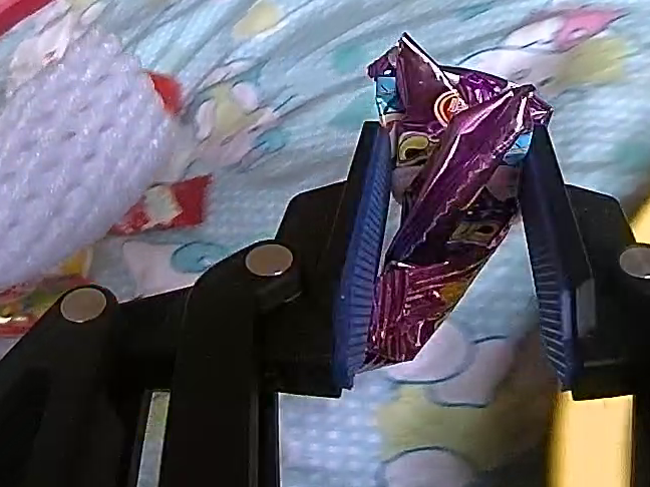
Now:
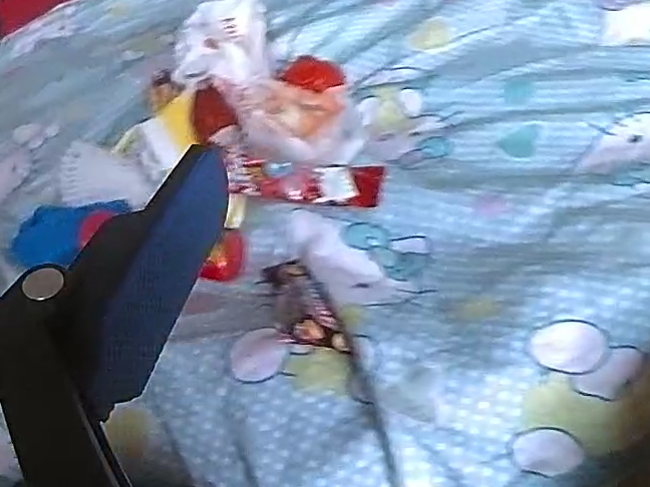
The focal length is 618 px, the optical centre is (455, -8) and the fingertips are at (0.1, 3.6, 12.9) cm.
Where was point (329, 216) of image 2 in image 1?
[158, 243]
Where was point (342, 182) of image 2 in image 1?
[165, 202]
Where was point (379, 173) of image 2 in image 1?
[205, 183]
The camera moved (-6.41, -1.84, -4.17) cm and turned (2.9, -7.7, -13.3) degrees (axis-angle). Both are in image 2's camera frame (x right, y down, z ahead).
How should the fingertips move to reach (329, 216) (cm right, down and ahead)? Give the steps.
Match in image 1: (158, 243)
Lens distortion: too large to triangulate
Estimated depth ≈ 30.3 cm
Right of the camera ≈ -6.6 cm
Down from the camera ≈ 11.8 cm
From the fingertips = (right, down, depth) - fingertips = (-6.6, 11.8, 30.3) - (0.1, 3.6, 12.9) = (-6.7, 8.2, 17.4) cm
Between the fingers? no
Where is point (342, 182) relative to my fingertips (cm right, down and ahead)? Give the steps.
Match in image 1: (165, 202)
Lens distortion: too large to triangulate
Estimated depth ≈ 31.3 cm
Right of the camera ≈ -6.0 cm
Down from the camera ≈ 10.1 cm
From the fingertips = (right, down, depth) - fingertips = (-6.0, 10.1, 31.3) - (0.1, 3.6, 12.9) = (-6.1, 6.5, 18.4) cm
Between the fingers? no
